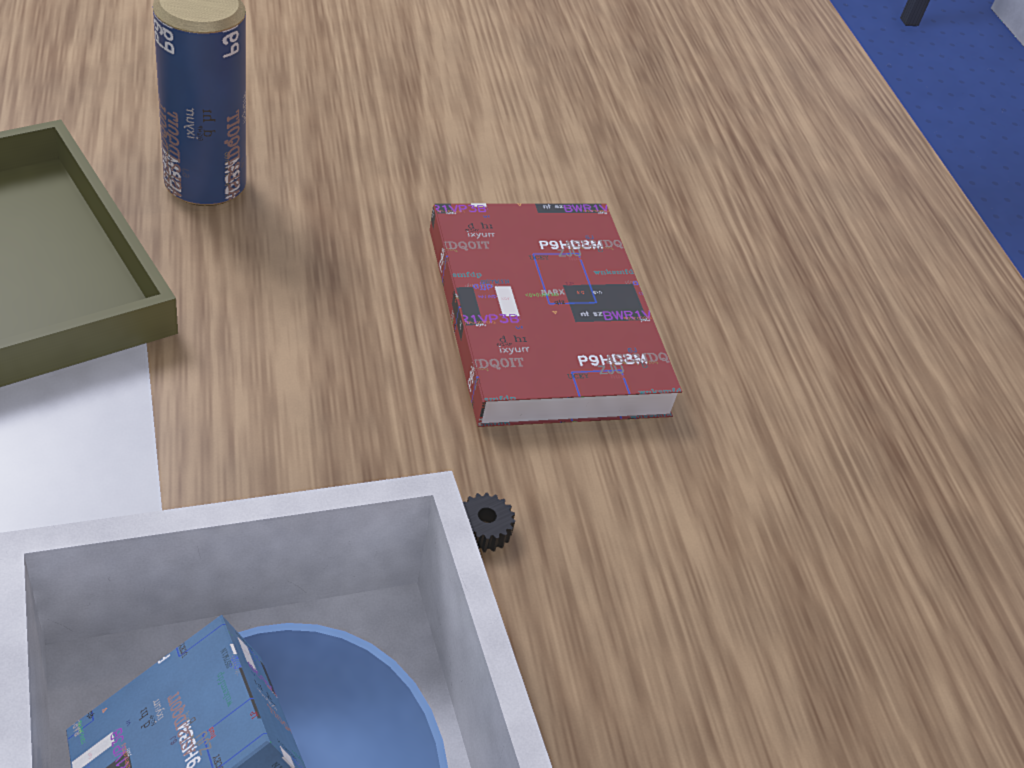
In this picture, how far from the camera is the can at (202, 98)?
709 millimeters

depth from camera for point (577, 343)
706 millimeters

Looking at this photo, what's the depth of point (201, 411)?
653 millimeters

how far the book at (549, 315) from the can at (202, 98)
246 millimeters

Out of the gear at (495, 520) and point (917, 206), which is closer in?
the gear at (495, 520)

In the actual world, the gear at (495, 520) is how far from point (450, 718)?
112 millimeters

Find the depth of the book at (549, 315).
719 millimeters

